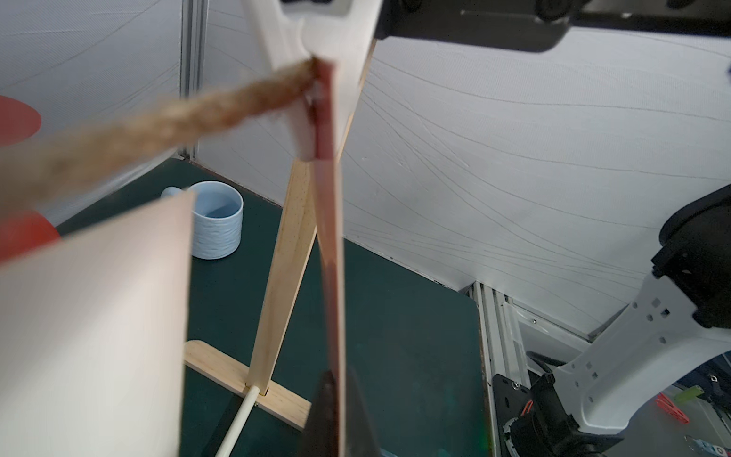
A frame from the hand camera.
Measure how far the spot at pixel x=621, y=160 and the spot at pixel x=499, y=302 are from each other. Measure in inches. Format: JSON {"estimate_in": 13.1}
What's the difference between how far the spot at pixel x=499, y=302 is and how far the spot at pixel x=217, y=188 is from the camera? Measure in inches. Format: JSON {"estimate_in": 8.1}
what is distance of the spot at pixel x=665, y=144 to the camera
Measure in inches. Format: JSON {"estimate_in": 21.0}
Say the depth of the spot at pixel x=611, y=112. Measure in inches. Format: JSON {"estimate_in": 20.5}
depth of the spot at pixel x=471, y=176
Measure in inches. Format: JSON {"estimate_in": 24.4}
Estimate depth: the spot at pixel x=436, y=101. Measure in inches. Format: JSON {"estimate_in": 22.0}
What is the distance between the camera and the spot at pixel x=621, y=160? Measure in inches. Format: JSON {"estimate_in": 21.9}
How far off is the spot at pixel x=471, y=176 from the spot at pixel x=665, y=144? Measure in inches. Format: JSON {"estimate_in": 11.0}
